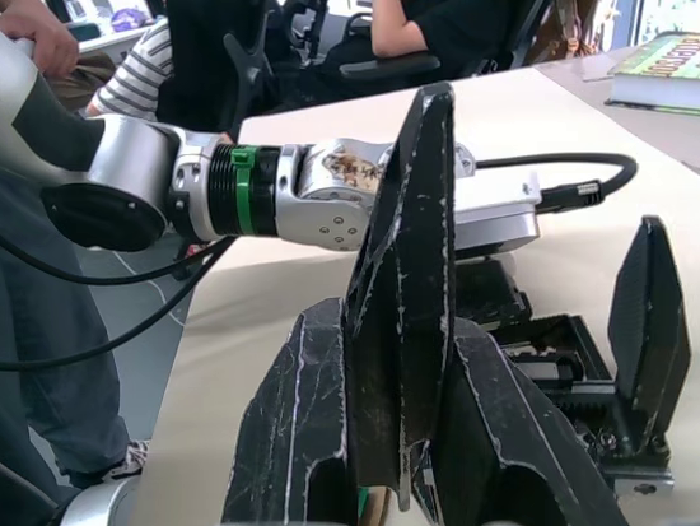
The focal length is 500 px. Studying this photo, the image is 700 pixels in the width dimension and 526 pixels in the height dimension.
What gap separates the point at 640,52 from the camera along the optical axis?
0.532m

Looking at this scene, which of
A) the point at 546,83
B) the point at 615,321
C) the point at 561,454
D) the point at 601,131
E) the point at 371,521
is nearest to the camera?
the point at 561,454

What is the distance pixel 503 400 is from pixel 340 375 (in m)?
0.022

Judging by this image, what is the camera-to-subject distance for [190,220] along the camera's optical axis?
0.292m

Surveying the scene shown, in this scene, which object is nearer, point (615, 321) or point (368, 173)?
point (615, 321)

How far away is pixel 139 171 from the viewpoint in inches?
10.80

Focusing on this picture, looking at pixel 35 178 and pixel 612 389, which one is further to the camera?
pixel 35 178

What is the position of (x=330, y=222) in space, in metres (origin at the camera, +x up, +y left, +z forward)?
(0.023, 0.011, 0.281)

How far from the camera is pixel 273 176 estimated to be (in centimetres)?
27.9

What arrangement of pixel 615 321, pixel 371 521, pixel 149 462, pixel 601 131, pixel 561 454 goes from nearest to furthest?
pixel 561 454
pixel 615 321
pixel 371 521
pixel 149 462
pixel 601 131

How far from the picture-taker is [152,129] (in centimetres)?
28.9

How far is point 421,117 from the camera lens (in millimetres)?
67

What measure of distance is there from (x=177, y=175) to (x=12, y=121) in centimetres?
8.1

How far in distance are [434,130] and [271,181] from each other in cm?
22.0

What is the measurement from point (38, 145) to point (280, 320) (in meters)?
0.167

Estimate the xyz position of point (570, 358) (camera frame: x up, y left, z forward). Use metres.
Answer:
(-0.035, -0.080, 0.179)

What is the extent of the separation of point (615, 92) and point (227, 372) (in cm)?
47.4

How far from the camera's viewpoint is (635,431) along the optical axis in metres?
0.144

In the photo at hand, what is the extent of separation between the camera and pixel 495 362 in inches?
2.83

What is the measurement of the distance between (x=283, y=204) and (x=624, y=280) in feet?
0.604

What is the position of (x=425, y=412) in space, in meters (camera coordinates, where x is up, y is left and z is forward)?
(-0.022, -0.011, 0.074)

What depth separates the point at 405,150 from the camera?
70 mm

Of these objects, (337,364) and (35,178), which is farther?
(35,178)
